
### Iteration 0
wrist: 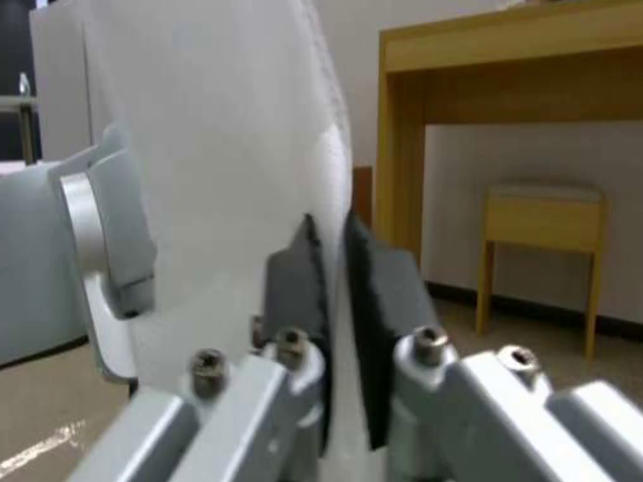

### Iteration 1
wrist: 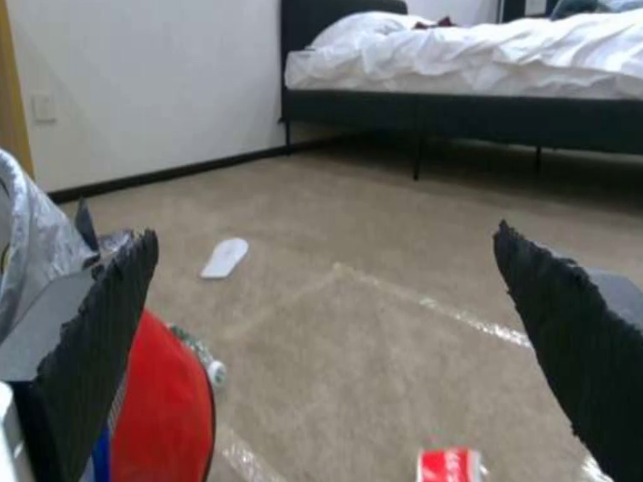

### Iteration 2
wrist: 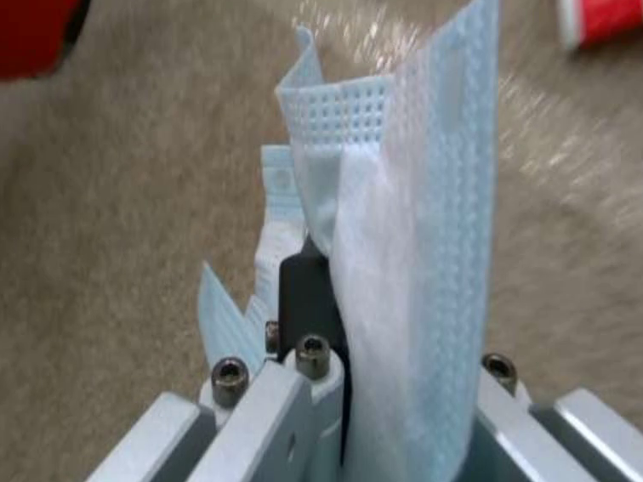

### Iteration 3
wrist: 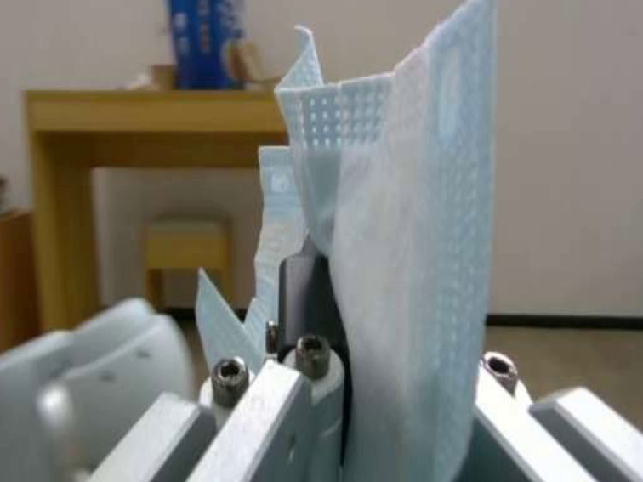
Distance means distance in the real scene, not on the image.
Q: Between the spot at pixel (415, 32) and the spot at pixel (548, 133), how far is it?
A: Approximately 67.6 centimetres.
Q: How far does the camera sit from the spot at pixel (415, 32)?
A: Approximately 177.0 centimetres.
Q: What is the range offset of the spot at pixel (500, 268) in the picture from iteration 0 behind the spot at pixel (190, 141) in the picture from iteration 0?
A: Approximately 155.2 centimetres.
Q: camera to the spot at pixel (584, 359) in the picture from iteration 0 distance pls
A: Approximately 134.8 centimetres.
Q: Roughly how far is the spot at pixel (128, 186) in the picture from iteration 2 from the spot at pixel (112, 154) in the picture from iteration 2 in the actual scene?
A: Approximately 3.0 centimetres.
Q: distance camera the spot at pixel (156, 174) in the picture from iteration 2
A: Approximately 25.3 centimetres.
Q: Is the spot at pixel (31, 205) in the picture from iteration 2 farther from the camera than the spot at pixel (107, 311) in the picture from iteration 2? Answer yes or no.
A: Yes.
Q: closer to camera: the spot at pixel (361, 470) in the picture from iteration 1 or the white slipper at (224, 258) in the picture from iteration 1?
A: The spot at pixel (361, 470) in the picture from iteration 1.
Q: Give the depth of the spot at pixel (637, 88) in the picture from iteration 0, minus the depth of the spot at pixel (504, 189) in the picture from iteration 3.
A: -56.5 centimetres.
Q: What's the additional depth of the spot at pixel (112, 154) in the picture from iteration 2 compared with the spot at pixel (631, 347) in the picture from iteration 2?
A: Approximately 10.4 centimetres.
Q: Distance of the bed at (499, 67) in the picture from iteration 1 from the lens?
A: Approximately 180.2 centimetres.
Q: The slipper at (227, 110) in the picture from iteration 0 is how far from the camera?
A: Approximately 14.8 centimetres.
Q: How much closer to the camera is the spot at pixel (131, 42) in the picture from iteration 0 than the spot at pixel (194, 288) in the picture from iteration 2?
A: 6.6 centimetres.
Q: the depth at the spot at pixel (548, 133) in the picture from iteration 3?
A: Approximately 188.5 centimetres.
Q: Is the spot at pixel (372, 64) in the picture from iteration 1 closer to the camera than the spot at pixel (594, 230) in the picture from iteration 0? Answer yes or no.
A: No.
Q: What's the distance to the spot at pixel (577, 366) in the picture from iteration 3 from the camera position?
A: Approximately 172.2 centimetres.
